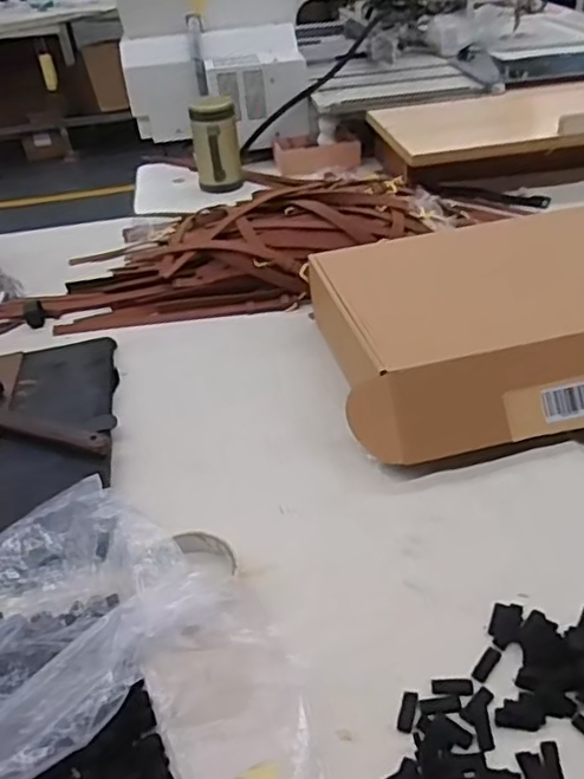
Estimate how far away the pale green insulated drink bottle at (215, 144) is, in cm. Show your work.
Edges: (210, 96), (221, 193)
Real span ≈ 17.9 cm
Apparent span = sqrt((221 - 210)^2 + (193 - 96)^2) = 98 px
Focal length ≈ 690 px
Depth = focal length * real span / apparent span = 690 * 17.9 / 98 = 126.0 cm
